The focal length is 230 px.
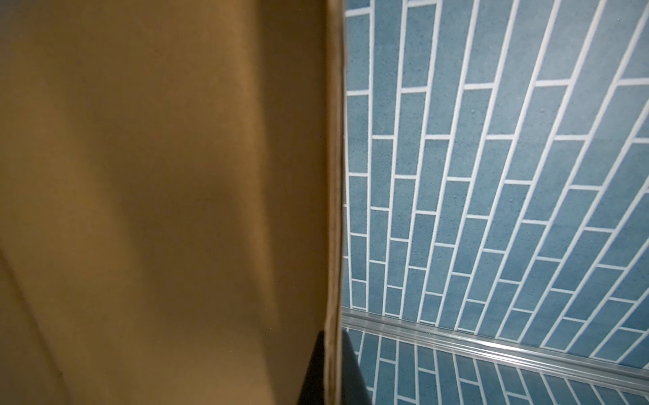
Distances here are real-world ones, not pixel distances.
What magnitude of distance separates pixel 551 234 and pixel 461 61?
0.297 meters

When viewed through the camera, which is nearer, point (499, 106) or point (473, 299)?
point (499, 106)

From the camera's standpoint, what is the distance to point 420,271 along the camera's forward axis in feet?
1.592

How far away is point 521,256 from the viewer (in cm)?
40.6

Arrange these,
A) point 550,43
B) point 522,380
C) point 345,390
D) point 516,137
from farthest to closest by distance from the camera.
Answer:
point 522,380, point 516,137, point 550,43, point 345,390

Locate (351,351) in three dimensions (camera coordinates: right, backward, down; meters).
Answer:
(0.007, -0.079, 0.045)

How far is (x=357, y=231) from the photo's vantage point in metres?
0.480

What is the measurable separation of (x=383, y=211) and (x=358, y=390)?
39.2 centimetres

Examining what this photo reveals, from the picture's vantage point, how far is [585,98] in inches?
11.24

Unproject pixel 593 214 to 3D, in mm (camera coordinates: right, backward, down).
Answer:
(396, -343, 2)

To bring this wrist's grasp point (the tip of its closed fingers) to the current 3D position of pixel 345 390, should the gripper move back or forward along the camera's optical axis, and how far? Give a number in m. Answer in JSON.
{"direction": "back", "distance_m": 0.030}

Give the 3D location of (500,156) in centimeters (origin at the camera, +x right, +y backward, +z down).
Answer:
(25.5, -34.2, -7.8)

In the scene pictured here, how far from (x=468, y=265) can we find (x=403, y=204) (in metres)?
0.175

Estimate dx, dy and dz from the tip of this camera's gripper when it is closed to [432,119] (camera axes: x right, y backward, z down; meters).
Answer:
(0.155, -0.250, -0.180)

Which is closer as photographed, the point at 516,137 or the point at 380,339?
the point at 516,137

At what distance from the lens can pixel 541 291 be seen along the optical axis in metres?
0.428

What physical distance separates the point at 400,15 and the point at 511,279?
0.460 m

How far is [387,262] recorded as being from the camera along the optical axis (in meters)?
0.498

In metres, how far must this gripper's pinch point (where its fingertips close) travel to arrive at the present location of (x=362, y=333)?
0.546

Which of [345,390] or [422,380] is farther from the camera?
[422,380]

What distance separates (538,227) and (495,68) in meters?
0.249

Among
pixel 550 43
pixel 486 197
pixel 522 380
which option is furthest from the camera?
pixel 522 380

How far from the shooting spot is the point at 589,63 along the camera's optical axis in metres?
0.271

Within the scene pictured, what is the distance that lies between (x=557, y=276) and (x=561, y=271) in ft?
0.041

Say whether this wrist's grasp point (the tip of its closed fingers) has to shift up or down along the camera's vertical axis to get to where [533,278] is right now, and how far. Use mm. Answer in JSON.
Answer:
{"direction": "down", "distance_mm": 63}

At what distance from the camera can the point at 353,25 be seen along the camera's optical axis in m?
0.318

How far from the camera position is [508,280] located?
0.437 meters
